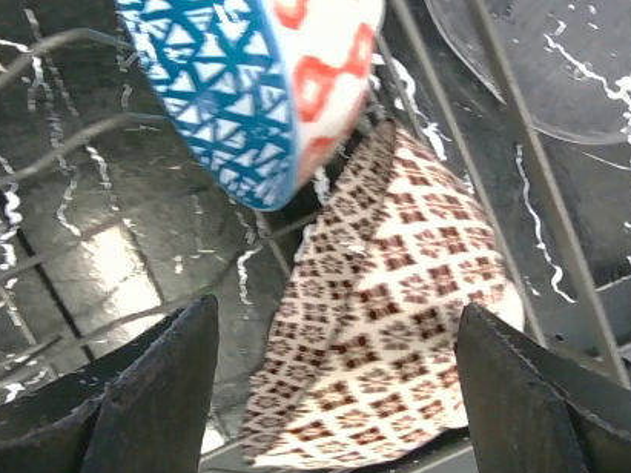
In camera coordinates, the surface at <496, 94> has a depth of 10.5 in.
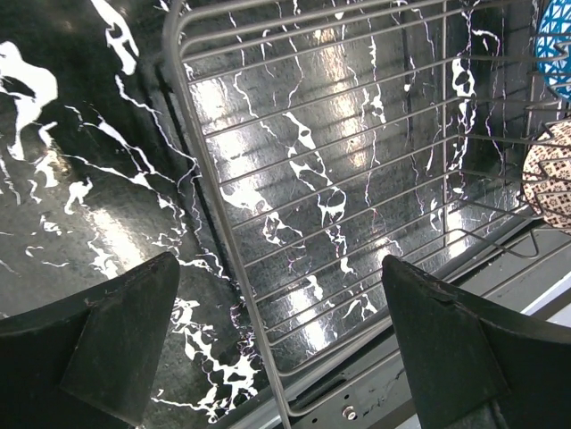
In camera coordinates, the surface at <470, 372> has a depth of 3.3 in.
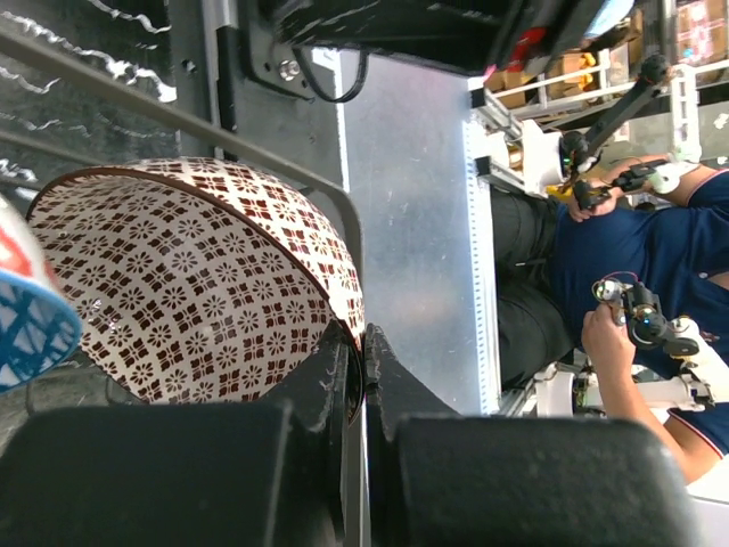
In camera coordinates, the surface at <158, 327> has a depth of 7.9 in.
